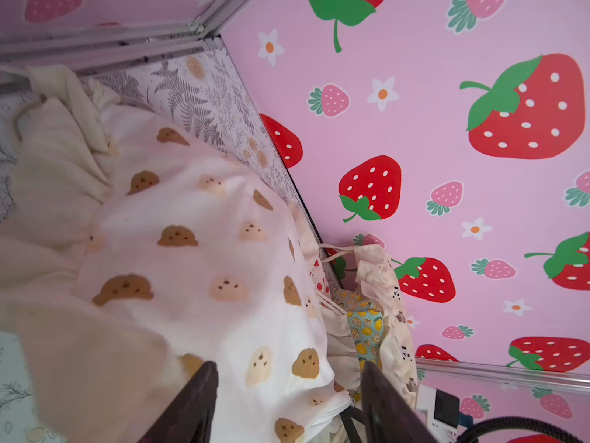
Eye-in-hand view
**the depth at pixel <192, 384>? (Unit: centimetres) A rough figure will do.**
Somewhere near 8 centimetres.

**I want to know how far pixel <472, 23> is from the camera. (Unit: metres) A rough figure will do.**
It's roughly 0.42 metres from the lens.

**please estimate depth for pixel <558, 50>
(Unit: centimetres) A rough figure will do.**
Depth: 40 centimetres.

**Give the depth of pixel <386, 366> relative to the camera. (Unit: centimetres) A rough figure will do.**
Close to 48 centimetres.

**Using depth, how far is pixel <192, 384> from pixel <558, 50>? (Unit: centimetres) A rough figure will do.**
Best guess: 63 centimetres.

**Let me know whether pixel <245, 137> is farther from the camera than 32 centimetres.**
yes

